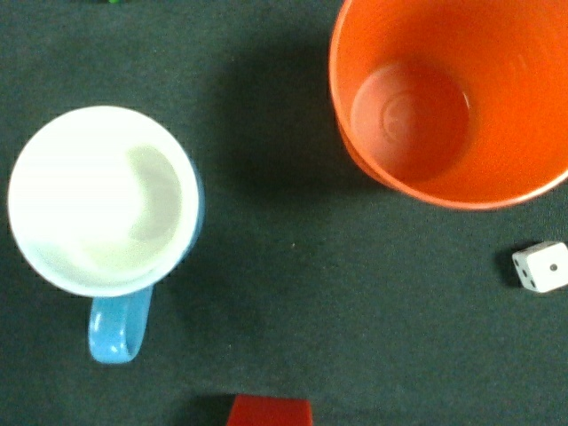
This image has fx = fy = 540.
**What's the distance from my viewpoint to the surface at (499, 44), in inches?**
About 7.4 in.

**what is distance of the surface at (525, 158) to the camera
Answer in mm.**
About 171 mm.

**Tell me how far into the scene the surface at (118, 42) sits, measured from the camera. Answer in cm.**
About 23.0 cm.

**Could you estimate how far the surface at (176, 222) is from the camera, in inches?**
About 8.6 in.

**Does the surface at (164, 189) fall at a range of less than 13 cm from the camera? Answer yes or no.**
No.

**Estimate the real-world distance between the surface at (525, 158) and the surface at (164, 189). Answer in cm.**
About 13.5 cm.

